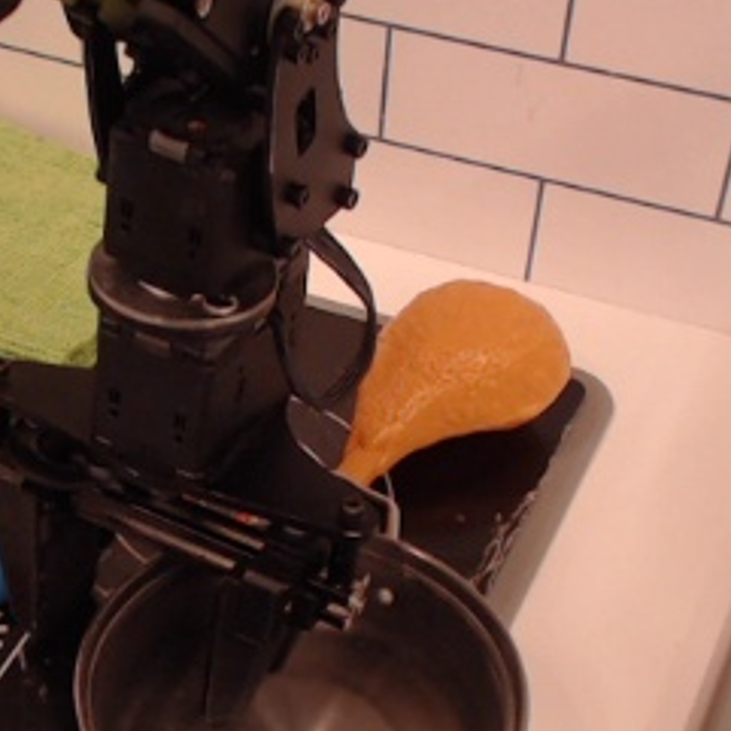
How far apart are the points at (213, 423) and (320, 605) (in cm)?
4.8
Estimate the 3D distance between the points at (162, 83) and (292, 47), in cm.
5.8
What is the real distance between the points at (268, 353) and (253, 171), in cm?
5.9
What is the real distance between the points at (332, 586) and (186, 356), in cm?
6.4
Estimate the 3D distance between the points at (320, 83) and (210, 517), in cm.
11.0
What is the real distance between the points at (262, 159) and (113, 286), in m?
0.041
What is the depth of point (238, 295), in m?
0.384
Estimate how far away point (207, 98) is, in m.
0.378
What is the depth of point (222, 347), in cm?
39.0
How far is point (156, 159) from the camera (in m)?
0.367
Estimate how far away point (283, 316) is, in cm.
41.6
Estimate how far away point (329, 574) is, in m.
0.412
